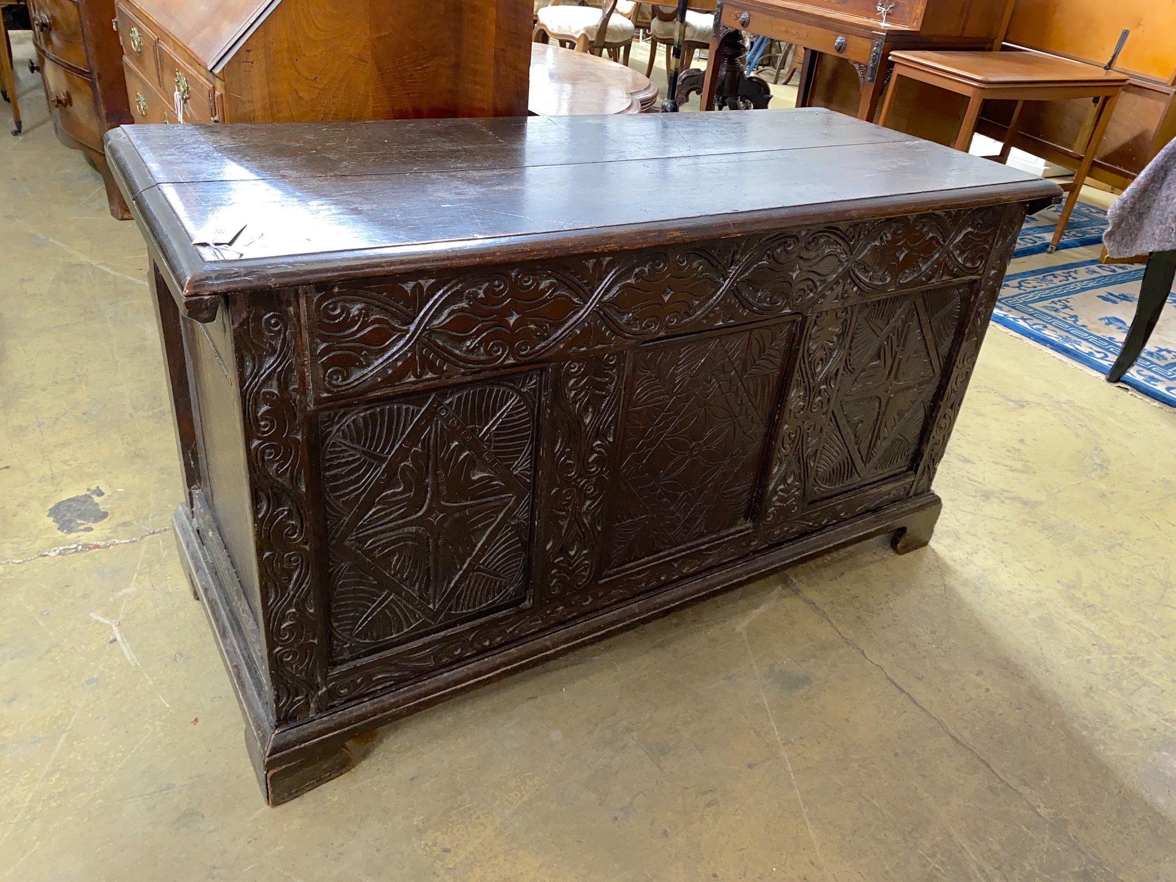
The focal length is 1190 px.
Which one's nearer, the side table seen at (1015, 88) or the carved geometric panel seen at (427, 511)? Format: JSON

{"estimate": "carved geometric panel"}

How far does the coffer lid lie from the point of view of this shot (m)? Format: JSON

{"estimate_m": 1.52}

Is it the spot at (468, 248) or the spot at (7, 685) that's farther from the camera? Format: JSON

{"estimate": "spot at (7, 685)"}

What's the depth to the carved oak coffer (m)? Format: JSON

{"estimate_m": 1.50}

